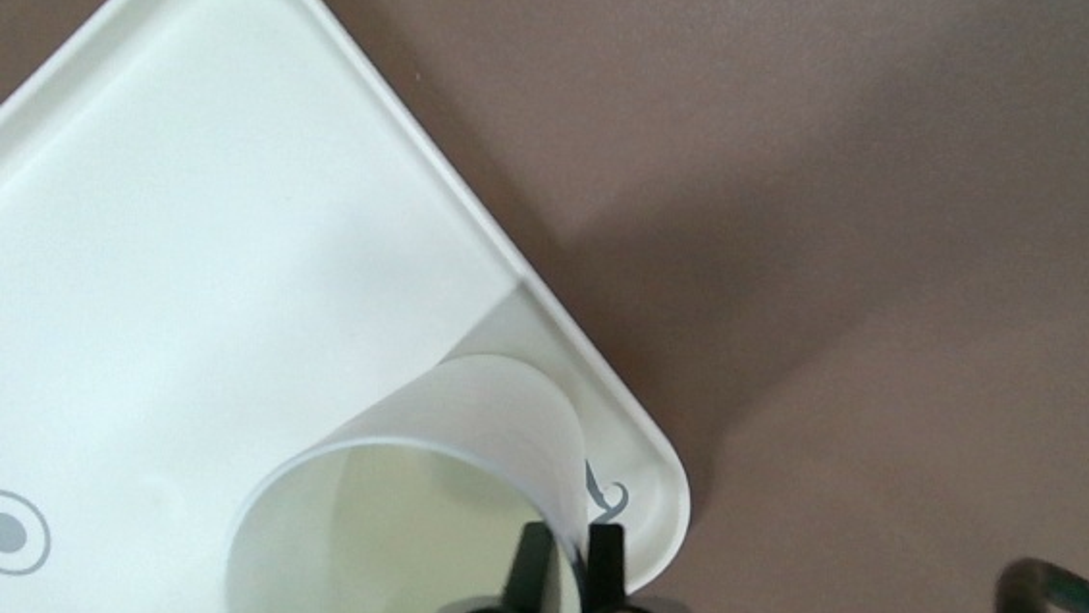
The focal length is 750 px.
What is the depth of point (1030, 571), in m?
0.167
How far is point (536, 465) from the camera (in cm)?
14.9
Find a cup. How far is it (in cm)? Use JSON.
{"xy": [392, 521], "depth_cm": 19.9}
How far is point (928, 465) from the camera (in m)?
0.223
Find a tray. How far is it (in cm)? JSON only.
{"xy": [245, 249], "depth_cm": 21.3}
